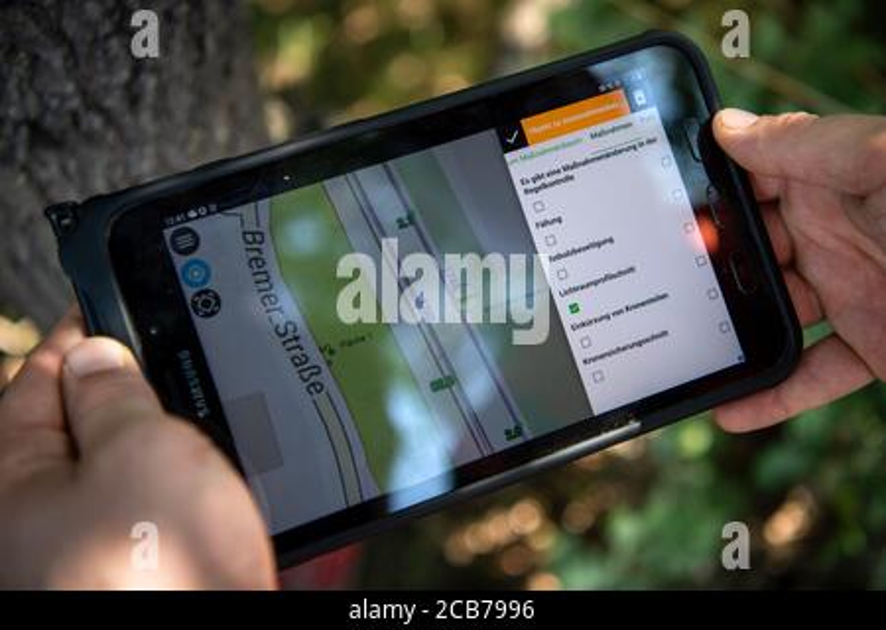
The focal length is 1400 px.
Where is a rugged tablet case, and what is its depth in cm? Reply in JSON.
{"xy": [117, 321], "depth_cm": 41.8}
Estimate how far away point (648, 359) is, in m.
0.466
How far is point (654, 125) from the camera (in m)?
0.462
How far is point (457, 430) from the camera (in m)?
0.451
